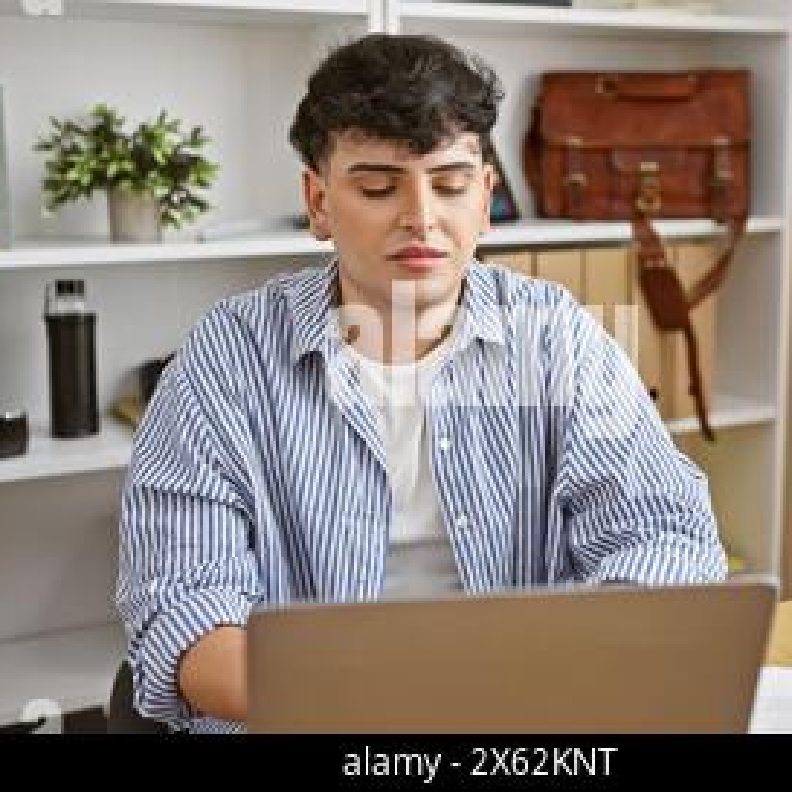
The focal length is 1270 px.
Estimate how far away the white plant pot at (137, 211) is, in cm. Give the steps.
Edge pixels: (128, 188), (128, 242)
True span parallel to the image plane ≈ 8.5 cm
Apparent span = 242 - 188 = 54 px
Distance = focal length · true span / apparent span = 1270 · 8.5 / 54 = 199.9 cm
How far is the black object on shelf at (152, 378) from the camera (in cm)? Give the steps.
Edge pixels: (172, 353), (145, 403)
True span parallel to the image plane ≈ 9.5 cm
Apparent span = √((172 - 145)² + (403 - 353)²) = 57 px
Distance = focal length · true span / apparent span = 1270 · 9.5 / 57 = 211.7 cm
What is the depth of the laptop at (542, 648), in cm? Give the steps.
Edge pixels: (246, 654), (766, 654)
True span parallel to the image plane ≈ 26.8 cm
Apparent span = 766 - 246 = 520 px
Distance = focal length · true span / apparent span = 1270 · 26.8 / 520 = 65.5 cm
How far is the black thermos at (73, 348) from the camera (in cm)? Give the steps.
Edge pixels: (68, 278), (72, 438)
True span parallel to the image plane ≈ 25.0 cm
Apparent span = √((72 - 68)² + (438 - 278)²) = 160 px
Distance = focal length · true span / apparent span = 1270 · 25.0 / 160 = 198.4 cm
